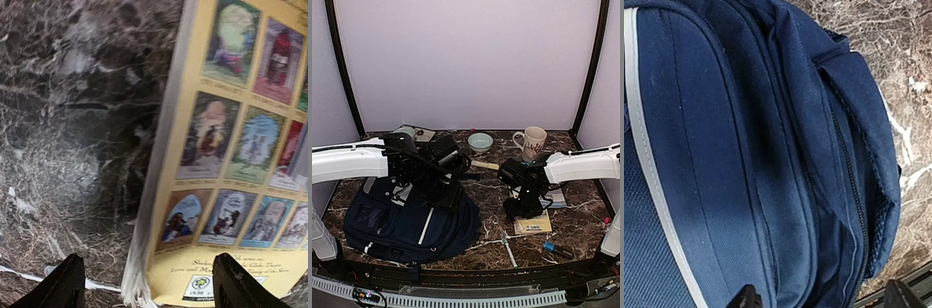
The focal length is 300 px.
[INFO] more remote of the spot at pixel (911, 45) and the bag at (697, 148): spot at pixel (911, 45)
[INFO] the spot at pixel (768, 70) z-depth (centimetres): 14.9
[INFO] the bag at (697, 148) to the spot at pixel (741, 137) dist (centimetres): 2.6
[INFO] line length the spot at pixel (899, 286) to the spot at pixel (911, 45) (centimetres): 20.6
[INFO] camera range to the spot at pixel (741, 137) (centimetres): 14.4
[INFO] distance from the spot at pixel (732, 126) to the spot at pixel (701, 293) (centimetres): 11.4
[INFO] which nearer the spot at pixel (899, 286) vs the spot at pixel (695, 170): spot at pixel (899, 286)
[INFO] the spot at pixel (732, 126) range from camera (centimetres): 14.5
